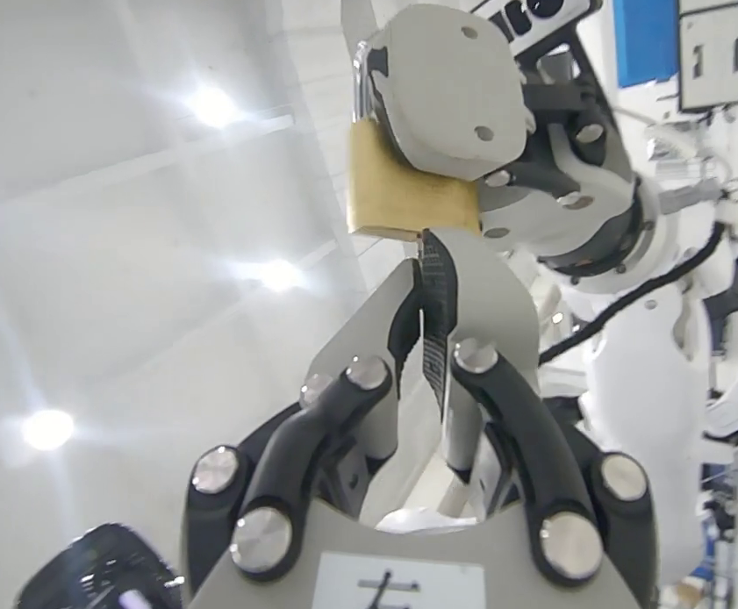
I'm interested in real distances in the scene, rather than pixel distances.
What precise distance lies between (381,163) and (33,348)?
299.0 centimetres

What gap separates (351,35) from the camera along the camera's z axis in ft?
14.052

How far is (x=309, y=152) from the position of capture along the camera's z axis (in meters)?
3.911

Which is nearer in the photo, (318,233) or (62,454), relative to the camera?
(62,454)

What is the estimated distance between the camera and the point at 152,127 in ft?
9.773

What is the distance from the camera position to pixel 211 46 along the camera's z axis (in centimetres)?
327.6

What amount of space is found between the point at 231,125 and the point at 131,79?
778 millimetres

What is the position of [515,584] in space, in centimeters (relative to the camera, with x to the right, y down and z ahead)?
(2.3, 4.3, 6.6)

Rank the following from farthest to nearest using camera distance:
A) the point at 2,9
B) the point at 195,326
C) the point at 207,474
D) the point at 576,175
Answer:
the point at 195,326, the point at 2,9, the point at 576,175, the point at 207,474

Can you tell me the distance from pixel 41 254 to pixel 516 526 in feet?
10.217

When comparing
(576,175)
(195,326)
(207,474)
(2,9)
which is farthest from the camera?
(195,326)

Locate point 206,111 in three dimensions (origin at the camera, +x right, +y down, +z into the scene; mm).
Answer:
(-1269, -1537, 3227)

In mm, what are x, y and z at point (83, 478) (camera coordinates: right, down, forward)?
(-1784, 1094, 2803)

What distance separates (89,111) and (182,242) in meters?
1.053

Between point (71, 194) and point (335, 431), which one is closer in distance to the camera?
point (335, 431)

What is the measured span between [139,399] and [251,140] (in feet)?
7.217

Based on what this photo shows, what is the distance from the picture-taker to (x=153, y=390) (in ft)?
10.045

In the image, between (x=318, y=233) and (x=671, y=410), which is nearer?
(x=671, y=410)

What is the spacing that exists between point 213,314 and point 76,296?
3.292 feet

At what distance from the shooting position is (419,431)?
4.994 metres

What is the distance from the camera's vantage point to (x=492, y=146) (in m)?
0.119

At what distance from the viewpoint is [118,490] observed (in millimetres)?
2949

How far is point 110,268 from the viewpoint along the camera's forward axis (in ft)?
9.271
